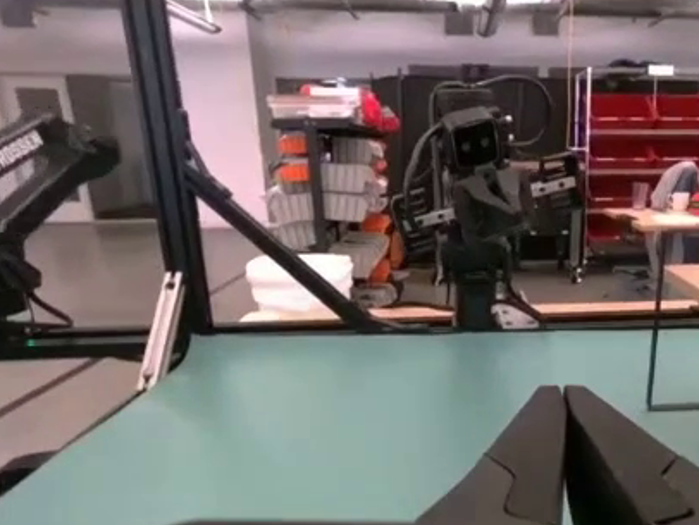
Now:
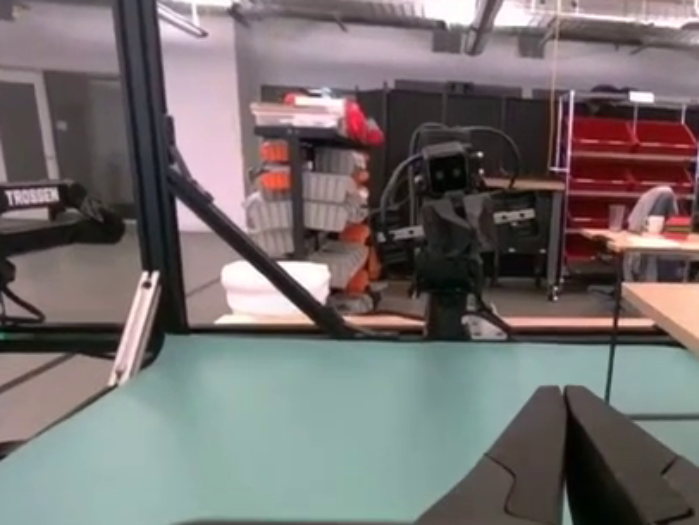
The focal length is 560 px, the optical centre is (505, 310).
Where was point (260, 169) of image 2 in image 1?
[279, 162]
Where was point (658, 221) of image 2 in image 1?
[683, 197]
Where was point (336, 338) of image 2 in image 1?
[363, 333]
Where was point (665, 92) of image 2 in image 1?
[685, 63]
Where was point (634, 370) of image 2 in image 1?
[679, 357]
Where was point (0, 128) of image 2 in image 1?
hidden
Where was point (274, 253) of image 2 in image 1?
[296, 246]
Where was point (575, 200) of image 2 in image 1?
[597, 179]
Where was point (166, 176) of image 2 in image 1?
[183, 173]
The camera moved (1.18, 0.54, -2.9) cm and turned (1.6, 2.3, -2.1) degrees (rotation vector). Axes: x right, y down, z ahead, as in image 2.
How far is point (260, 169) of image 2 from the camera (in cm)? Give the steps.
In image 1: (279, 162)
Lens distortion: small
Without the rotation = (279, 162) rotated by (-1.6, -2.3, 2.1) degrees = (260, 168)
Parallax in y = 168 - 169 = -1 px, too small to triangulate
Depth ≈ 255.2 cm
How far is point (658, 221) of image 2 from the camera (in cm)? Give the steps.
In image 1: (683, 197)
Lens distortion: small
Without the rotation = (683, 197) rotated by (-1.6, -2.3, 2.1) degrees = (661, 220)
Parallax in x = 661 - 658 = 3 px, too small to triangulate
Depth ≈ 304.3 cm
